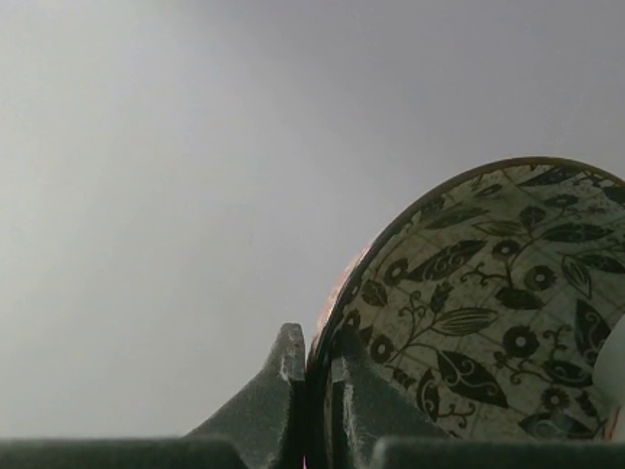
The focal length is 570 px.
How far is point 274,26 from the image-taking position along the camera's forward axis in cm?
45.7

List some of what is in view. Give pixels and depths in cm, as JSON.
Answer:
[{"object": "black-and-white bowl", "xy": [504, 298], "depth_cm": 17.4}]

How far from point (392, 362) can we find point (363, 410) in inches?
3.01

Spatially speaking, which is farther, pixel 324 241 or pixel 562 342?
pixel 324 241

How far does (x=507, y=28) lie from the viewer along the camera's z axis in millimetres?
403

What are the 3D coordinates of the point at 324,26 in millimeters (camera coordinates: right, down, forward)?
(10, -158, 445)

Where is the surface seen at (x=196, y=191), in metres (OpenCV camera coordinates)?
(-0.099, -0.036, 0.491)

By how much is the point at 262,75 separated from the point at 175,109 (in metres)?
0.083

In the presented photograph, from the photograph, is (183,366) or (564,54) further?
(183,366)

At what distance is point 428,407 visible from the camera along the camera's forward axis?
0.550ft

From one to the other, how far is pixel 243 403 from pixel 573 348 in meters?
0.128

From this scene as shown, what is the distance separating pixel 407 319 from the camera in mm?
162

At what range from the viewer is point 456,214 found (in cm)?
15.6

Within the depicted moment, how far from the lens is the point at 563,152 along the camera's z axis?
39.7 cm

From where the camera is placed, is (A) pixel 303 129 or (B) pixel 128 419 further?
(B) pixel 128 419

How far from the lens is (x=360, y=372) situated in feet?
0.347

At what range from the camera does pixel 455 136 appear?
0.421 meters

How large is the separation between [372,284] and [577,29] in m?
0.326
